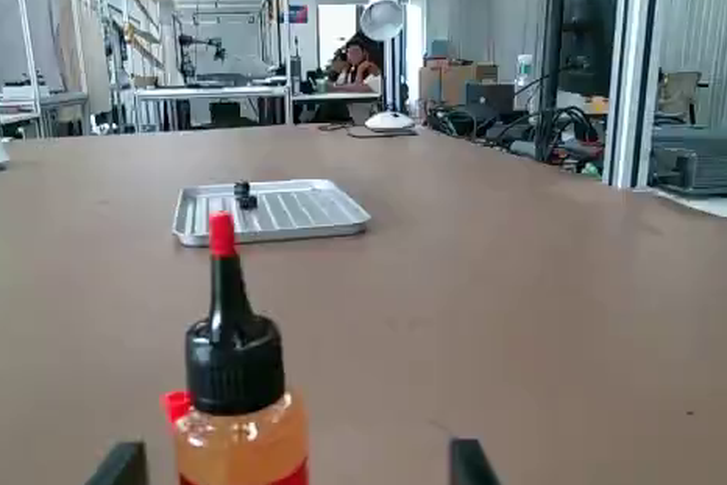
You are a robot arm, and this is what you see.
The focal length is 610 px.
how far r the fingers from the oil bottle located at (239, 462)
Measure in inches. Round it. 1 inch.
